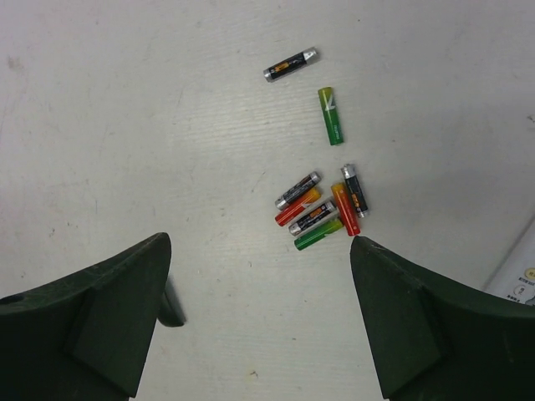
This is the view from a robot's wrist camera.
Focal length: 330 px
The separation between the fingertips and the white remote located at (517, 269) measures 192 mm.
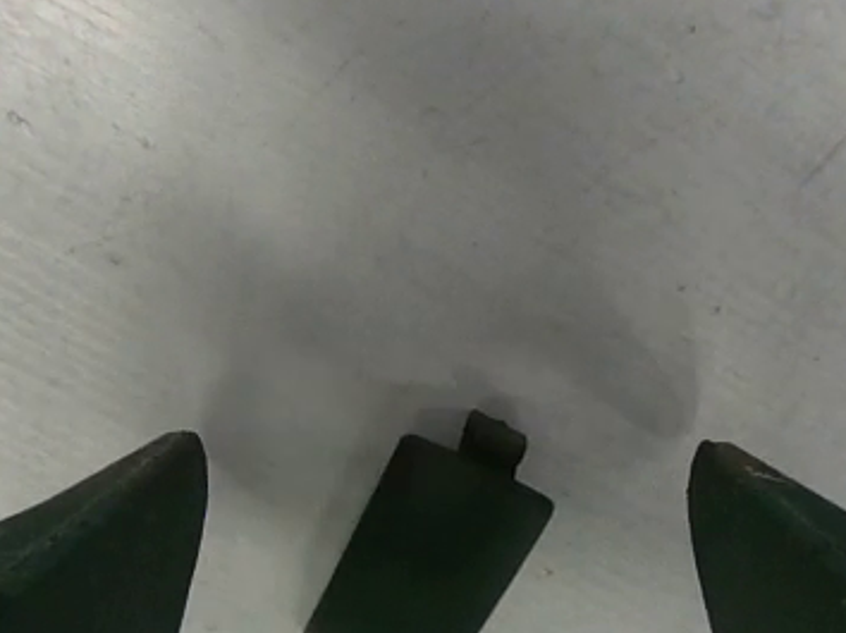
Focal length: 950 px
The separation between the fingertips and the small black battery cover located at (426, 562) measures 19 mm.
